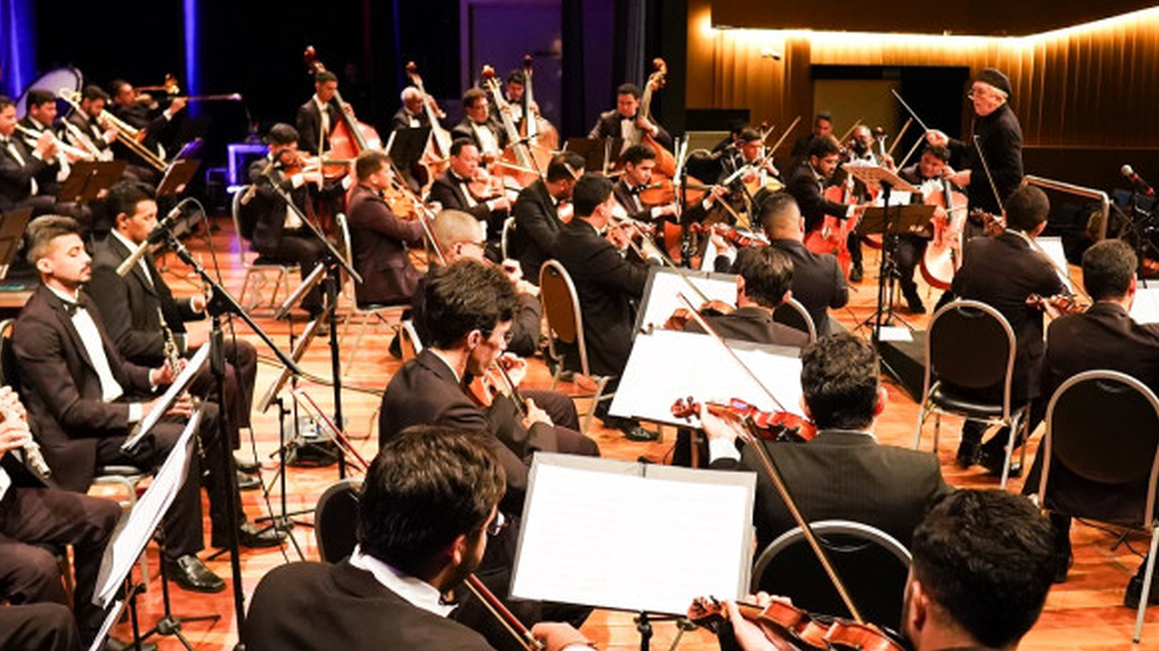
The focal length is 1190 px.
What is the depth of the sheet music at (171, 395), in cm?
319.2
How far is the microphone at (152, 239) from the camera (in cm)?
381.1
